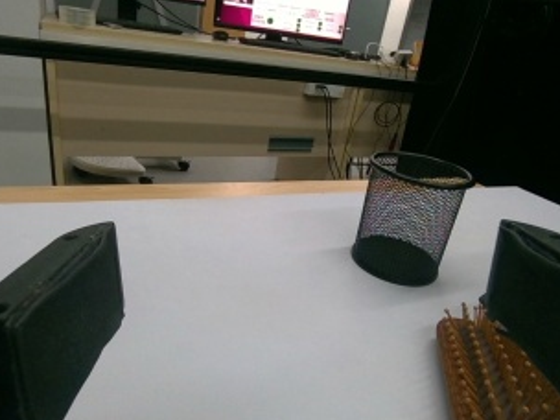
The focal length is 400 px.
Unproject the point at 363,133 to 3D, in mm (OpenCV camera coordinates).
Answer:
(365, -334, 1776)

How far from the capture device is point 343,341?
0.278 m

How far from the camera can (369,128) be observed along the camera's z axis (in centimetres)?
177.4

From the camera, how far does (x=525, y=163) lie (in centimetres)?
126.3

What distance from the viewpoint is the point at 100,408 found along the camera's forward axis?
7.87 inches

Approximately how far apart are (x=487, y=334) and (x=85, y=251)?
277 millimetres

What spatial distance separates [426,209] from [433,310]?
0.083 m

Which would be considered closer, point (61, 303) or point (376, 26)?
point (61, 303)

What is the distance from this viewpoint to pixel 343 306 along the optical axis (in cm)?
31.5

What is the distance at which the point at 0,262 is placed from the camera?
29.4 cm

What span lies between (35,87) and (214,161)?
133.5cm

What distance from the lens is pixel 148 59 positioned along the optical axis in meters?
1.026

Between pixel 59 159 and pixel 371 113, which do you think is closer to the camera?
pixel 59 159

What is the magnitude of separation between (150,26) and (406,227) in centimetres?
145.2

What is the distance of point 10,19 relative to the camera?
41.83 inches

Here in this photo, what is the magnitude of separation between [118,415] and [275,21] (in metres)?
1.786

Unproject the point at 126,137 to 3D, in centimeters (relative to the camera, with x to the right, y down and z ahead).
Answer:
(-54.6, -25.7, 139.2)

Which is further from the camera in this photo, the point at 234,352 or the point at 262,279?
the point at 262,279

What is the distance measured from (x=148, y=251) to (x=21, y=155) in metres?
1.155

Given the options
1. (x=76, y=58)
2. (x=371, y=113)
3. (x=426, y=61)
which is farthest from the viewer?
(x=371, y=113)

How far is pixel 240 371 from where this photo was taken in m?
0.239

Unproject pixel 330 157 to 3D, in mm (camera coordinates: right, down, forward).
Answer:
(220, -230, 1775)

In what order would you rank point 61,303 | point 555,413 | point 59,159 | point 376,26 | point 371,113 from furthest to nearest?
point 376,26 → point 371,113 → point 59,159 → point 555,413 → point 61,303
